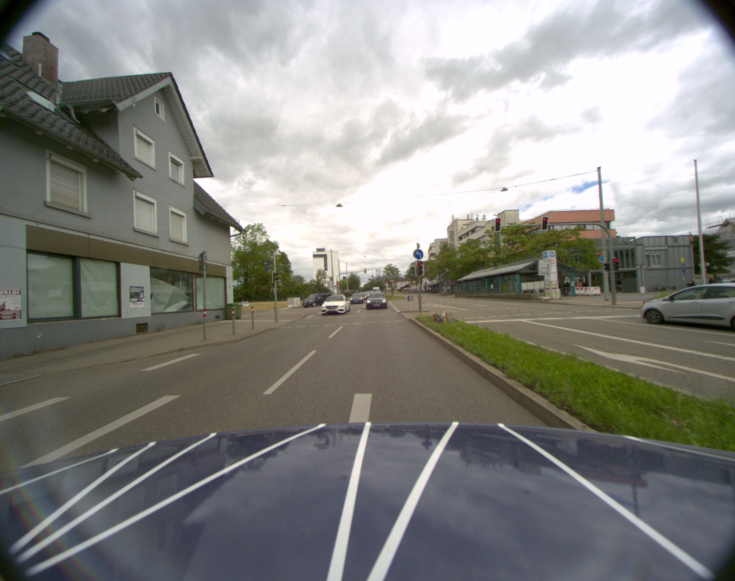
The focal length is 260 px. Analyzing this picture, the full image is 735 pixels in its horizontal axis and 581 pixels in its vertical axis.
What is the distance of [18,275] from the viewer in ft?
23.0

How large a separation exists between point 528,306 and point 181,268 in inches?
956

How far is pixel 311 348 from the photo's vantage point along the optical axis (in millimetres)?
7996

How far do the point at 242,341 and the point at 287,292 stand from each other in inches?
1990

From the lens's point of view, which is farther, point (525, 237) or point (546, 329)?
point (525, 237)

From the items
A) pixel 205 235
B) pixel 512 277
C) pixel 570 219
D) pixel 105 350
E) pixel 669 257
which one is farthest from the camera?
pixel 570 219

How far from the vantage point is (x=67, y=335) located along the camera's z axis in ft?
26.6

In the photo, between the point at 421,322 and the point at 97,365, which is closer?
the point at 97,365

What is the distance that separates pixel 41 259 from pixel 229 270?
940cm

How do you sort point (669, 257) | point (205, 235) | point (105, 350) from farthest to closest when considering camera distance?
1. point (669, 257)
2. point (205, 235)
3. point (105, 350)

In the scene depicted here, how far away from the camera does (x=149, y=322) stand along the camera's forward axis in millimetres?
10971

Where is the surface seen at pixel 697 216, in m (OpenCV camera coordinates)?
(18.11, -4.21, 14.23)

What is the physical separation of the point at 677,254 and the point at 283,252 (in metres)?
76.3

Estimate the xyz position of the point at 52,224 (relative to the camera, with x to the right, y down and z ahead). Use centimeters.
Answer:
(-961, -208, 783)

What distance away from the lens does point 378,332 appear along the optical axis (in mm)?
10319

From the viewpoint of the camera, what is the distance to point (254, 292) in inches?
2051

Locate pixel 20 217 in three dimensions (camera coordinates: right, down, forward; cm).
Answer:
(-967, -211, 717)

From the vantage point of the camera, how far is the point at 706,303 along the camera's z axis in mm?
8243

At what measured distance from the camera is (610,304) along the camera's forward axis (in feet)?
62.1

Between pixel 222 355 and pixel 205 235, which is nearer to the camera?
pixel 222 355

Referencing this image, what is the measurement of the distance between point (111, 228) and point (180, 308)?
4607 millimetres

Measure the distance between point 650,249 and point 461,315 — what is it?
44947mm

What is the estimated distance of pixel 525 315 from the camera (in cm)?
1452
